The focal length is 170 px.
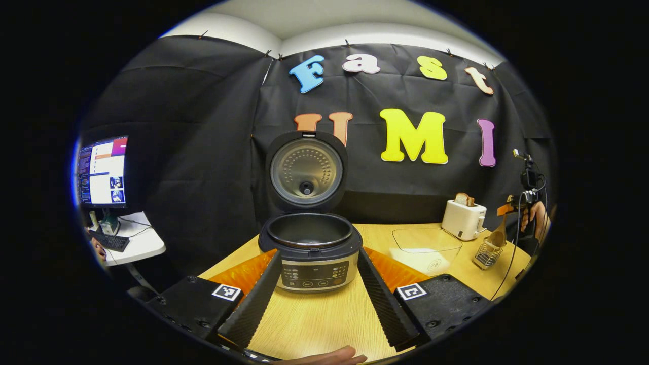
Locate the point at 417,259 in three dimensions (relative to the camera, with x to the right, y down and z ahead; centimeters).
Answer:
(23.2, 21.4, 30.7)

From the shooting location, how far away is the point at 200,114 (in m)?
0.576

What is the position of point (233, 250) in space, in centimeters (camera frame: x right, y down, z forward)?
(-52.6, 44.5, 76.2)

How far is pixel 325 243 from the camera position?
0.260 meters

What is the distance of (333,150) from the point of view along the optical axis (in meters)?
0.396

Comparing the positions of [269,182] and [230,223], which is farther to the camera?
[230,223]

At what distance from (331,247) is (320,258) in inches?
1.47

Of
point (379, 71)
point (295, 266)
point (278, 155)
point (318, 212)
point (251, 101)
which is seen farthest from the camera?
point (251, 101)

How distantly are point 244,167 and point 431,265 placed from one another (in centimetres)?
94.2

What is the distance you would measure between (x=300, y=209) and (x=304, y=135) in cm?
22.1

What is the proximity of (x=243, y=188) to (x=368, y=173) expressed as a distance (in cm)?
65.9

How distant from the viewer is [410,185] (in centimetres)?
65.2

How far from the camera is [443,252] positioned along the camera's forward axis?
374 mm

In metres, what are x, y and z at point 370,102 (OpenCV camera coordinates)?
(0.227, -0.452, 0.667)

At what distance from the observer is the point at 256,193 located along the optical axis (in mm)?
854

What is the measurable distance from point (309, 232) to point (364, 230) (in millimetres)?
331

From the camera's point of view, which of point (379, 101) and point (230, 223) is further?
point (230, 223)

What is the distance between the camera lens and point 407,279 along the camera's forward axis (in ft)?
0.253

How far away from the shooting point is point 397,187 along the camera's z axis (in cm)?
67.1

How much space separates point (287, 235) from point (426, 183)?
62.9 cm

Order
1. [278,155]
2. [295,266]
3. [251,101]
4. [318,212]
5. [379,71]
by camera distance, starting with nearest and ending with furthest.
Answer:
[295,266] < [278,155] < [318,212] < [379,71] < [251,101]

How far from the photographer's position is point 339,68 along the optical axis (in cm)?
69.8

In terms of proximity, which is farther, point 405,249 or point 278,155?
point 405,249
